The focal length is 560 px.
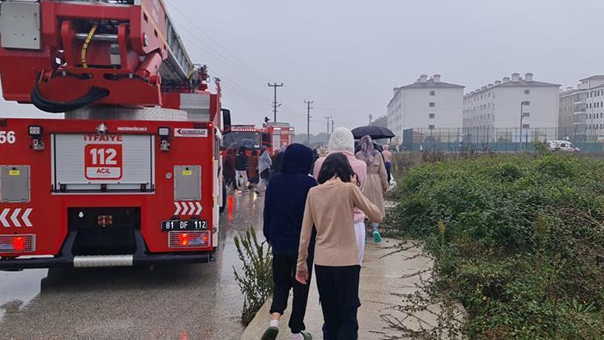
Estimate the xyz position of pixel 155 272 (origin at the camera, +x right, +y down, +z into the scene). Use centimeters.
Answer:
(-212, 148, 801)

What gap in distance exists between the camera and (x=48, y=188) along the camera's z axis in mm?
6736

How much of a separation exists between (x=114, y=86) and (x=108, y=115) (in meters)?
0.60

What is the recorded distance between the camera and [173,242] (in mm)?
7053

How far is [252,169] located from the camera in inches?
862

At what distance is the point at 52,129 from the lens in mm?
6717

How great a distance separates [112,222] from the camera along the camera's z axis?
7.09 m

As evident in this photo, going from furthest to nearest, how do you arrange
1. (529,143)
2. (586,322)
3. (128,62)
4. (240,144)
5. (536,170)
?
(529,143)
(240,144)
(536,170)
(128,62)
(586,322)

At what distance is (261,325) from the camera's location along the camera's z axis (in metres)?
5.34

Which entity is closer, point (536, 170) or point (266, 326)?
point (266, 326)

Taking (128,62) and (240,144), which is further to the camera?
(240,144)

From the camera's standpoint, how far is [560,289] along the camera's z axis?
5313 mm

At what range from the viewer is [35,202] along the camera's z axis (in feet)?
22.0

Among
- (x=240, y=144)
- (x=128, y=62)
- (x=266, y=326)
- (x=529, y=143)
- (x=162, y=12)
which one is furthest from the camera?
(x=529, y=143)

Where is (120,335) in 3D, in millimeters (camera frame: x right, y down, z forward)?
(-1776, 1616, 5419)

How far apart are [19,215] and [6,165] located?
24.7 inches

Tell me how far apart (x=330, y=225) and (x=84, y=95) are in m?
4.05

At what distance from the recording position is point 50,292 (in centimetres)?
698

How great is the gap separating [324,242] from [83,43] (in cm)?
414

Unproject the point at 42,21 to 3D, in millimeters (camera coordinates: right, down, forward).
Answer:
(-2955, -1687, 6315)

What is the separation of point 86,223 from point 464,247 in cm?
468

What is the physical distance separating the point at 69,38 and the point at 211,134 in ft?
6.52

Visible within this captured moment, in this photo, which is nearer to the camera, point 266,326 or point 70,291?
point 266,326
